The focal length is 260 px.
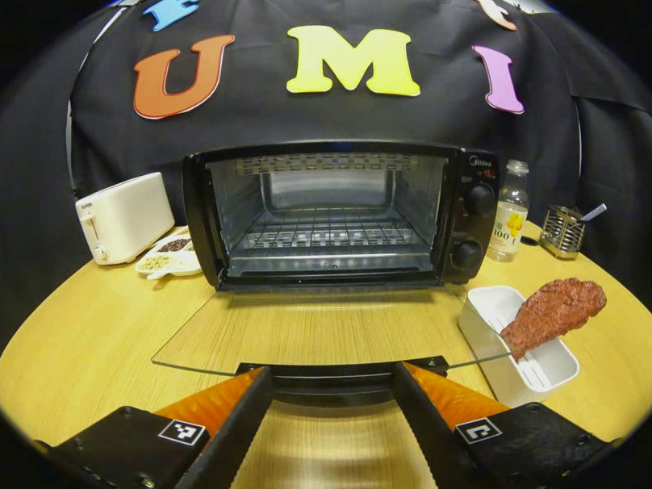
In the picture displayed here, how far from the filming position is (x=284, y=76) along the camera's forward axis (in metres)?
0.474

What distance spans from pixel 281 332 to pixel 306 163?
188 millimetres

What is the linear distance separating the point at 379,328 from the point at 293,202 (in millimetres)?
316

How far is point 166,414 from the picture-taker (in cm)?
6.9

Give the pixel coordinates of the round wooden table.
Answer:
[88, 330]

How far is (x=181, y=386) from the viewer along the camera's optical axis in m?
0.171

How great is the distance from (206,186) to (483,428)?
0.930ft

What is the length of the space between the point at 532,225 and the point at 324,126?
0.605 metres

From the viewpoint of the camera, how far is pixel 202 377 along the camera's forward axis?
184mm

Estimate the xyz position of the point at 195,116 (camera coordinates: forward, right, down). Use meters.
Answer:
(0.489, -0.311, -0.354)

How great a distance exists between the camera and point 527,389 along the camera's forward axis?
10.6 cm

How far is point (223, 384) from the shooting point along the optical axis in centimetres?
10.7

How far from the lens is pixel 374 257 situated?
0.303 metres

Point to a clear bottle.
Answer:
(507, 221)

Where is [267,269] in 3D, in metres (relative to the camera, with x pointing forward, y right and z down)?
(0.291, -0.068, 0.033)

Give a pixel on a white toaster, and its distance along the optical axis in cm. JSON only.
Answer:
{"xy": [122, 217], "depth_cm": 34.9}

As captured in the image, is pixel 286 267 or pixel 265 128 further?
pixel 265 128

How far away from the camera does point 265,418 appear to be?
0.150m

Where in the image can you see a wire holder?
(564, 229)

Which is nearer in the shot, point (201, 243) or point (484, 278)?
point (201, 243)

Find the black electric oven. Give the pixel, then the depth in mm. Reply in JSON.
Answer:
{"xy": [338, 209], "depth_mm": 474}

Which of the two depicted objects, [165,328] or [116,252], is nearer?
[165,328]

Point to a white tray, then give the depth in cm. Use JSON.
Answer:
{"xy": [532, 370], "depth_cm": 15.2}
